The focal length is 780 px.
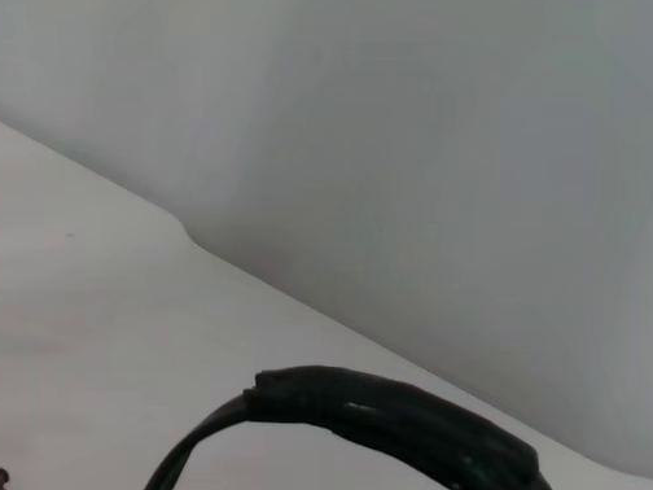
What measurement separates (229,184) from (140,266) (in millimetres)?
102

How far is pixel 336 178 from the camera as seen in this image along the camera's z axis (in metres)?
0.545

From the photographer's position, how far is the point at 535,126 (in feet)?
1.504

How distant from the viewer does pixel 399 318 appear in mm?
535

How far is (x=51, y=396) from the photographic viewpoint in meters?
0.391

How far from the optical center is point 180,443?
1.215ft

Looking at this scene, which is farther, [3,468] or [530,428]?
[530,428]

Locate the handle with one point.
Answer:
(412,425)

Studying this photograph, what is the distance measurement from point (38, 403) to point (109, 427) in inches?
1.44

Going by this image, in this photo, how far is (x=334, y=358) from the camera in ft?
1.600

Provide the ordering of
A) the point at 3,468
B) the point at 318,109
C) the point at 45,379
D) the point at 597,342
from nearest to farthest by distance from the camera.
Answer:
the point at 3,468 → the point at 45,379 → the point at 597,342 → the point at 318,109

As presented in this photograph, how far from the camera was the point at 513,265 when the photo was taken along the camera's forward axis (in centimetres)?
48.2

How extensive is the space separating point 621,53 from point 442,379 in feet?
0.756

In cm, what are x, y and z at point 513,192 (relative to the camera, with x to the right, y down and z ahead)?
(11.3, -3.2, 47.4)

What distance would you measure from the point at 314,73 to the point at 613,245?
8.99 inches

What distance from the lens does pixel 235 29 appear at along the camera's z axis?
1.876 ft

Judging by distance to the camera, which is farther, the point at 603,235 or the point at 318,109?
the point at 318,109

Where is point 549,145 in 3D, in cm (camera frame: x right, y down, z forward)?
(13.0, -5.8, 45.6)
